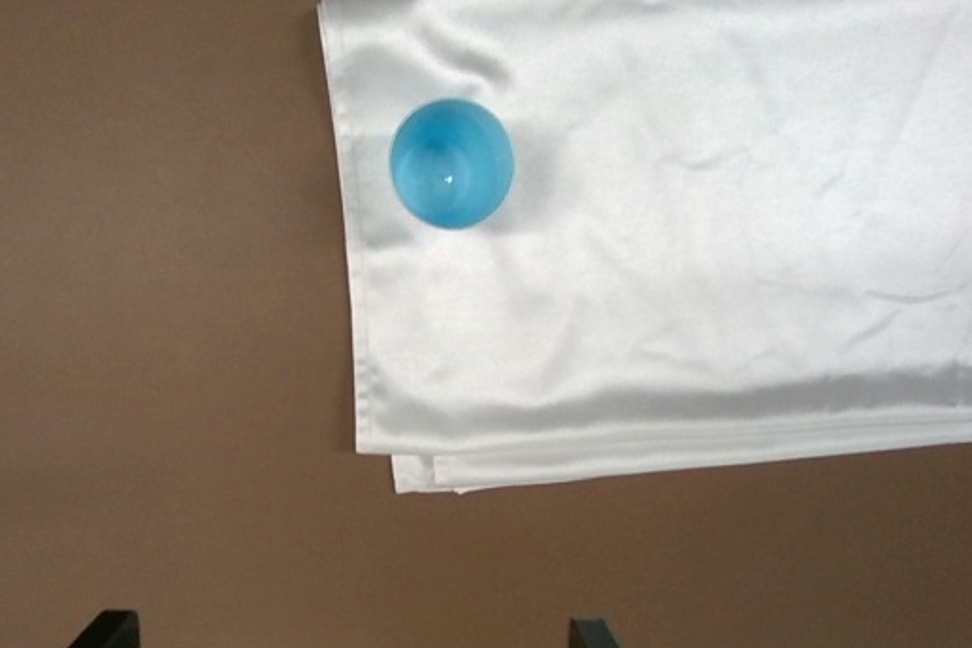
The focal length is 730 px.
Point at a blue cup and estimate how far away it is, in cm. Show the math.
Pixel: (453, 151)
Edge pixels: (436, 102), (467, 225)
Span in the image = sqrt((467 - 436)^2 + (225 - 102)^2) = 127 px
Physical span: about 7.2 cm
Depth = focal length * physical span / span in the image = 730 * 7.2 / 127 = 41.4 cm
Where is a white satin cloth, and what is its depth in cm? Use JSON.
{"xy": [731, 264], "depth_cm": 51.6}
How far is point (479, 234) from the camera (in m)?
0.516
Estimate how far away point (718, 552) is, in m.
0.556
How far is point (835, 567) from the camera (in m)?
0.556
